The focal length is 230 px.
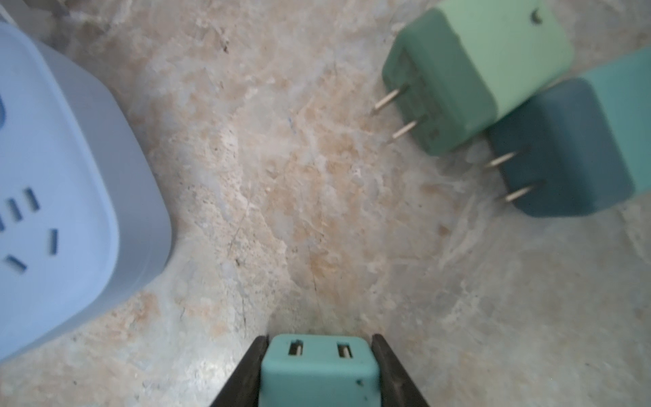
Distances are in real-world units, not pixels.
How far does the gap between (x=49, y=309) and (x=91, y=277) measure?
0.055 ft

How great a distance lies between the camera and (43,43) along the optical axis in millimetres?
102

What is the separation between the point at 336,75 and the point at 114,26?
0.100 meters

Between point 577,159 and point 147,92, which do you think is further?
point 147,92

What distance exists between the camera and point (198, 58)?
0.332ft

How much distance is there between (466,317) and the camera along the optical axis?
0.322 ft

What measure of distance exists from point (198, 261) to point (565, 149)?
0.139 m

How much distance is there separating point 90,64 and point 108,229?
8.2 cm

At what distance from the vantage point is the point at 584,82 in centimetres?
7.1

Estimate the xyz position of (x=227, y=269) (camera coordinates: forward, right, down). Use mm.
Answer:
(100, -38, 21)

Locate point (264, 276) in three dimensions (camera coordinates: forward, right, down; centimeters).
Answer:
(10.0, -2.2, 2.4)

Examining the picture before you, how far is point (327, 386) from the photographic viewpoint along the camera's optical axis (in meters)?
0.072

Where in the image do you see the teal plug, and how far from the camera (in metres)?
[319,373], 0.073 metres

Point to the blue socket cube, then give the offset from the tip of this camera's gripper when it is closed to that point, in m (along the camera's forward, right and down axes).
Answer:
[70, 176], offset (-0.023, -0.075, -0.063)

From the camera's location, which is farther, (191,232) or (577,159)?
(191,232)

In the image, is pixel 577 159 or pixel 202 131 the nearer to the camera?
pixel 577 159

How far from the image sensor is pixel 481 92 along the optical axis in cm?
7.2

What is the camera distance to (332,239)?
10.0cm

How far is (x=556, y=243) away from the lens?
0.097 m
